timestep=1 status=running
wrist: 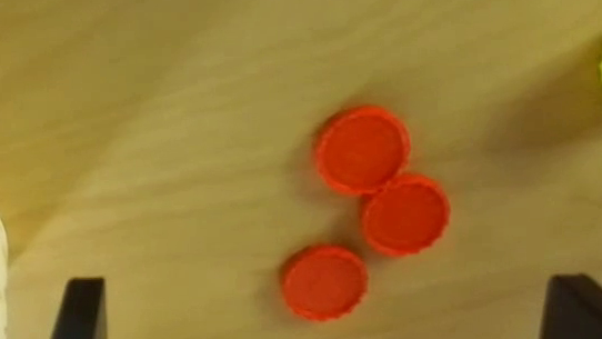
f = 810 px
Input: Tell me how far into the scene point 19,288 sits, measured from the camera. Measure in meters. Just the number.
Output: 0.290
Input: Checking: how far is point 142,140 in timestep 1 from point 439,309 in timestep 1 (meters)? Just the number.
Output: 0.137
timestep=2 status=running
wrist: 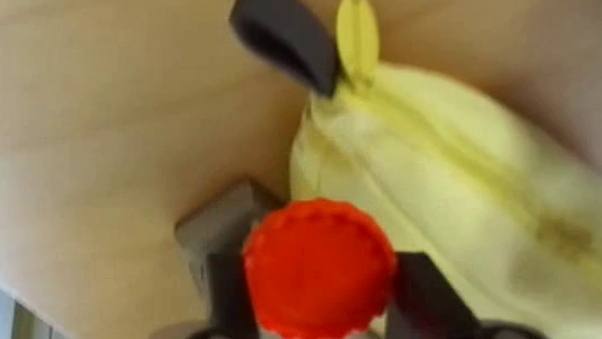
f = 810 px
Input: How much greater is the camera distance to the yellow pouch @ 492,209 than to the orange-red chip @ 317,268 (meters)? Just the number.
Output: 0.113
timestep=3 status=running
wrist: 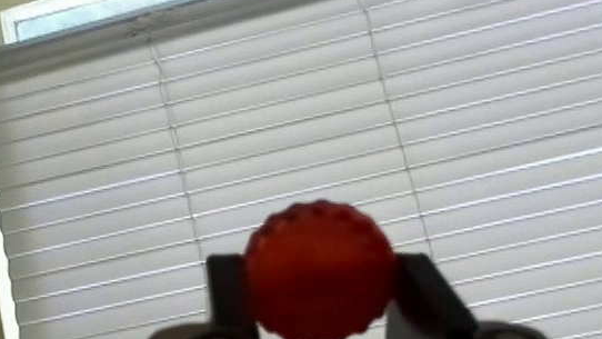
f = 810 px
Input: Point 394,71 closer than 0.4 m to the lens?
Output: No.
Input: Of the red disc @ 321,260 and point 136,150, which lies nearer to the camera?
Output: red disc @ 321,260
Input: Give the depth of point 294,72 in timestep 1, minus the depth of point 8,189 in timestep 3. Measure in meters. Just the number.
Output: -0.480
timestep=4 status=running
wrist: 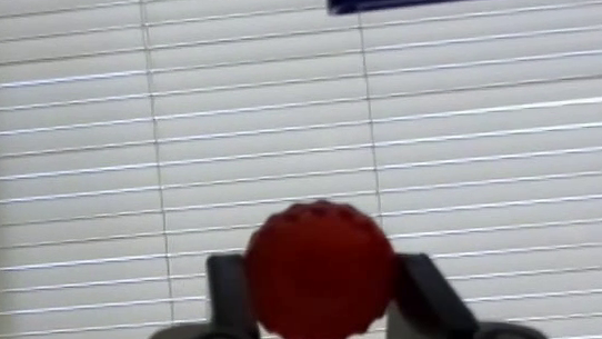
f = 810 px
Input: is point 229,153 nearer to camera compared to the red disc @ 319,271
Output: No.
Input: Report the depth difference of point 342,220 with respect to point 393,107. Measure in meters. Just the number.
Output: -0.611
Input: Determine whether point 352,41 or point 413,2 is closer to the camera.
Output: point 413,2
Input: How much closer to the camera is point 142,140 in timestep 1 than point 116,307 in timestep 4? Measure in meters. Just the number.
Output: 0.500
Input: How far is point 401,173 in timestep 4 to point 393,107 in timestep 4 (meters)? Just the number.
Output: 0.062
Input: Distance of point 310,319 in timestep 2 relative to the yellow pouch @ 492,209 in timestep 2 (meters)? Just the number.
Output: 0.129
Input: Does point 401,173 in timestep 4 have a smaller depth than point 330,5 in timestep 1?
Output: No.
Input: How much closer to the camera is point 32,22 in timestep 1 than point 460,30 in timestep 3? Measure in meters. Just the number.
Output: 0.526
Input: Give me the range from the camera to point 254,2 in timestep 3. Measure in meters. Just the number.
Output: 0.771
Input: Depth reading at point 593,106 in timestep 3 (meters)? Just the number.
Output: 0.763
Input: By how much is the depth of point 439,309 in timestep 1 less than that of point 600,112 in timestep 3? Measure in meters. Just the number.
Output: 0.434
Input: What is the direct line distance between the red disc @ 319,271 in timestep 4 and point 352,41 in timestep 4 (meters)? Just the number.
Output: 0.626
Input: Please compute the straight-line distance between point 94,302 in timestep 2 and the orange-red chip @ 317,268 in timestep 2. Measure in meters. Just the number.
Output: 0.207
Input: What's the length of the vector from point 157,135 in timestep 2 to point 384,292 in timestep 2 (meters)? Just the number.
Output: 0.136
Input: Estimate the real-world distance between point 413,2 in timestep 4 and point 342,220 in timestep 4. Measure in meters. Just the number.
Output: 0.062
